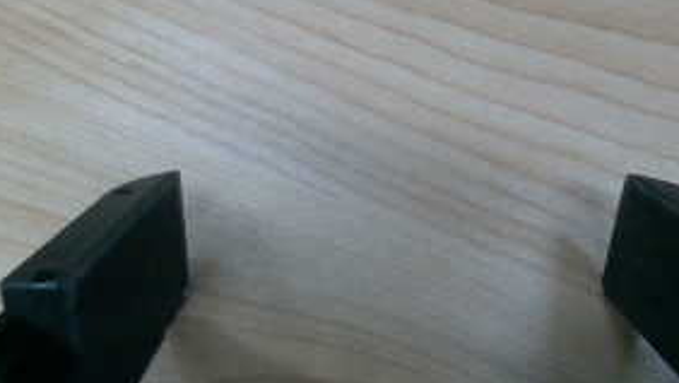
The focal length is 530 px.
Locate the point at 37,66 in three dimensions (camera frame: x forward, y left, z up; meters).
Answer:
(0.127, 0.074, 0.031)

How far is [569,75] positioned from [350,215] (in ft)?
0.208

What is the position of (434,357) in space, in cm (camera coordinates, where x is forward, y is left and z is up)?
(9.6, -1.7, -3.0)

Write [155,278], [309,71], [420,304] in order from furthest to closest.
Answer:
[309,71] > [420,304] > [155,278]

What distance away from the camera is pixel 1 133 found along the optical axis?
11.9 cm

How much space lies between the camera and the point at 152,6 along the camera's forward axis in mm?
135

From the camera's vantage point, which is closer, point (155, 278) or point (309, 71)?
point (155, 278)

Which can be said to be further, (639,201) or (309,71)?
(309,71)

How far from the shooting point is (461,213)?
0.108m

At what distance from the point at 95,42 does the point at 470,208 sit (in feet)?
0.327

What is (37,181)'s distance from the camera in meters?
0.113

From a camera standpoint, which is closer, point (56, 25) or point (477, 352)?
point (477, 352)

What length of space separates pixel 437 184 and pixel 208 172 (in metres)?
0.049

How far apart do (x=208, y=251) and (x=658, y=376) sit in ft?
0.286

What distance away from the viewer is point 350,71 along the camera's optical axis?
0.125m

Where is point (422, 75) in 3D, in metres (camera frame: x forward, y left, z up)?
(0.123, -0.020, 0.027)

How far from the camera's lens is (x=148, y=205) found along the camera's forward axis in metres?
0.078

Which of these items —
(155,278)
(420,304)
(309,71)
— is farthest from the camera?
(309,71)

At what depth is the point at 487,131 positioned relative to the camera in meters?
0.117

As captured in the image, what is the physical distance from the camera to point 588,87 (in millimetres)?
121

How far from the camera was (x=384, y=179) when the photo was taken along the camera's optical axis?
112 mm

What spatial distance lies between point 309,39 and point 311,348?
74 mm

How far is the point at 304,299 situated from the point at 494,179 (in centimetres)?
4.7
